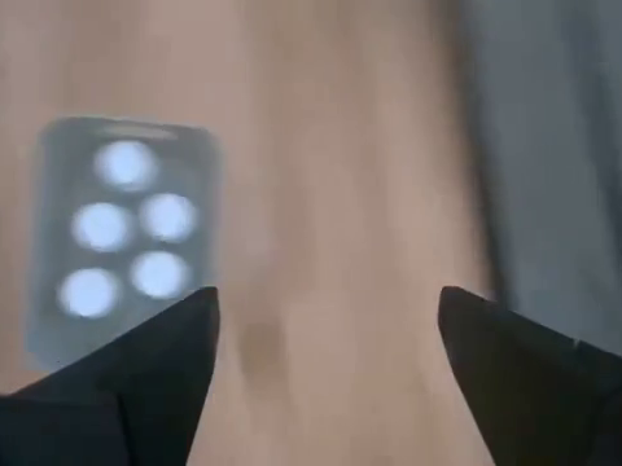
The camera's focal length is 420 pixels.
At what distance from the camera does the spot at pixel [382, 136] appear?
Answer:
46.3cm
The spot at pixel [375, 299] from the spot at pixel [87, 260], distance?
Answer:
28.1cm
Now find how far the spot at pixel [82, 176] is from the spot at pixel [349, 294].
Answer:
27.9cm
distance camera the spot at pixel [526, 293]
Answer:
49.4cm
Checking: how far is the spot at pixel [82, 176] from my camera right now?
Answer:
35.8cm
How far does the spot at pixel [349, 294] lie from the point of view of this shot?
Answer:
44.3cm
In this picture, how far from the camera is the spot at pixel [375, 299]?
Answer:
45.0cm
